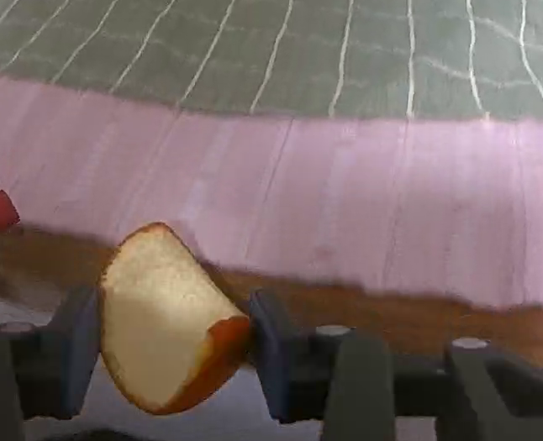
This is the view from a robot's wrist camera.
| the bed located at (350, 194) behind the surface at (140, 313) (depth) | 7.5 cm |
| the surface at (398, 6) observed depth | 28.6 cm |
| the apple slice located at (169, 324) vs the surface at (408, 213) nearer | The apple slice located at (169, 324) |
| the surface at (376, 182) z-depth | 20.6 cm |
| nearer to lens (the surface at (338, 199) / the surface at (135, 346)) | The surface at (135, 346) |
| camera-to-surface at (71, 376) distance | 9.0 cm |
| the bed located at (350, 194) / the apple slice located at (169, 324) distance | 9.6 cm |
